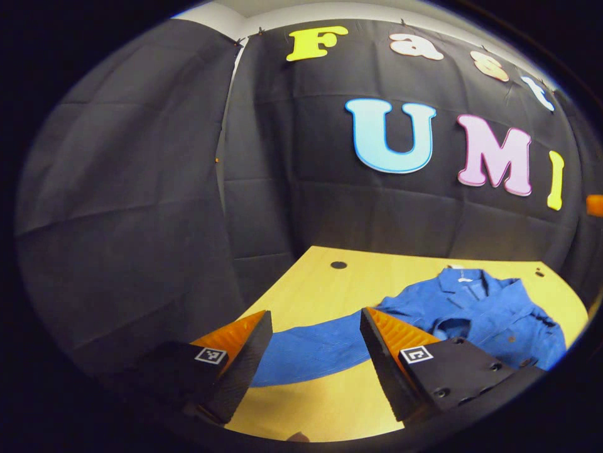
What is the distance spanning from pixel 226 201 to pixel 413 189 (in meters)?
0.729

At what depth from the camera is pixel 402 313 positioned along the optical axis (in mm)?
353

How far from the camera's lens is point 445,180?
1.855 ft

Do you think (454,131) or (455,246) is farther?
(455,246)

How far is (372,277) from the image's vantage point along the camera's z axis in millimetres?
553

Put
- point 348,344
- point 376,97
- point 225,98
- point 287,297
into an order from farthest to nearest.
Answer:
point 225,98 → point 376,97 → point 287,297 → point 348,344

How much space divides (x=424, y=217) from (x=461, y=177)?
22.8cm

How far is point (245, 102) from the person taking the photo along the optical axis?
2.264 feet

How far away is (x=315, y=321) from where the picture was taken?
37.2 cm

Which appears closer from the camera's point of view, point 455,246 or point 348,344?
point 348,344

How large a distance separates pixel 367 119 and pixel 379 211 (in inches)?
15.31

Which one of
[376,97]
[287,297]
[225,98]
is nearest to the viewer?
[287,297]

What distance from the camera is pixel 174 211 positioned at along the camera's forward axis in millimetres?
610

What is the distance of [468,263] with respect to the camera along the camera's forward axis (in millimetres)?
572

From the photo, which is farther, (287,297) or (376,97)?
(376,97)

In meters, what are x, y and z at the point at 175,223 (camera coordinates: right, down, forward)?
(-0.447, -0.017, 0.614)

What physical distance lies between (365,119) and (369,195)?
0.322 metres

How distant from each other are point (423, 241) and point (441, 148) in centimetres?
40.6

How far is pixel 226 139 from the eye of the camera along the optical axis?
72.2 centimetres

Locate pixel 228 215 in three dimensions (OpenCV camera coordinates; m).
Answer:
(-0.309, -0.053, 0.807)

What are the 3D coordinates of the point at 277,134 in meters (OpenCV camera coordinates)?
(-0.099, -0.414, 0.726)

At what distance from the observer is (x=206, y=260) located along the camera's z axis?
0.734 metres

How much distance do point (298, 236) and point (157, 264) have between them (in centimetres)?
58.8
